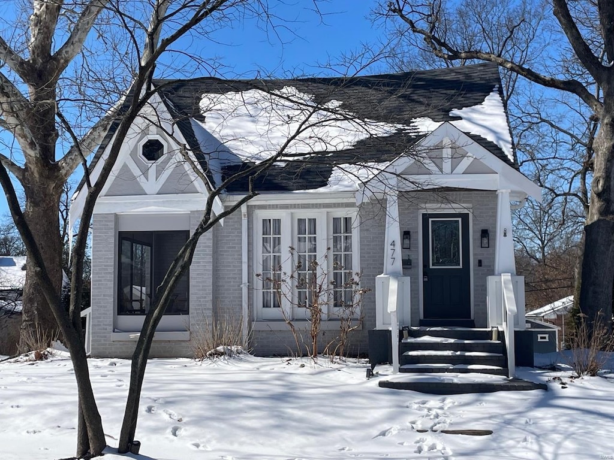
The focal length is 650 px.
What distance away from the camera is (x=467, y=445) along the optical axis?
7.19m

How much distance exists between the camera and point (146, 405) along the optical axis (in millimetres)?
8102

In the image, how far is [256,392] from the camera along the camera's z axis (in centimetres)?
895

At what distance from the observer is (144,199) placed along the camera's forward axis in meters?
12.8

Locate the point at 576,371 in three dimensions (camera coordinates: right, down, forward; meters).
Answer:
(4.15, 2.17, 10.01)

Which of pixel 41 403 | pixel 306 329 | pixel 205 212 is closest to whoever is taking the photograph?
pixel 205 212

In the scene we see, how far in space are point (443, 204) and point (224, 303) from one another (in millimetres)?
4665

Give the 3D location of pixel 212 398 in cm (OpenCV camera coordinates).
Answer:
(-124, 221, 852)

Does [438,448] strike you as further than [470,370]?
No

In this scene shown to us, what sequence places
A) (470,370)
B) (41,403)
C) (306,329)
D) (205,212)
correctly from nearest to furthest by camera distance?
(205,212)
(41,403)
(470,370)
(306,329)

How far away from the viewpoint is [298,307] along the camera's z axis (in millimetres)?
12539

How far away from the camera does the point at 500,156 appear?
38.9 feet

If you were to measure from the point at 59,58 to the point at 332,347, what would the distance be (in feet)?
28.2

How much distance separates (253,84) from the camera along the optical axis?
647 centimetres

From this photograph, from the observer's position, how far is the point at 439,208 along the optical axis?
1245cm

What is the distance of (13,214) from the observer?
5719 mm

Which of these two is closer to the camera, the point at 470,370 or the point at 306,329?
the point at 470,370

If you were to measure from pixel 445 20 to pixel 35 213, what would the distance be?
48.5 ft

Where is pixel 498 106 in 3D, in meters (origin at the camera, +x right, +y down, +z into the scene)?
(4.14, -2.67, 14.05)

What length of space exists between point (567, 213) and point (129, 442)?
90.5ft

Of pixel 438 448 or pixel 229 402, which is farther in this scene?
pixel 229 402

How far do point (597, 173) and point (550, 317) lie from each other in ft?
47.1

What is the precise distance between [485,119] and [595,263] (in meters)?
3.73
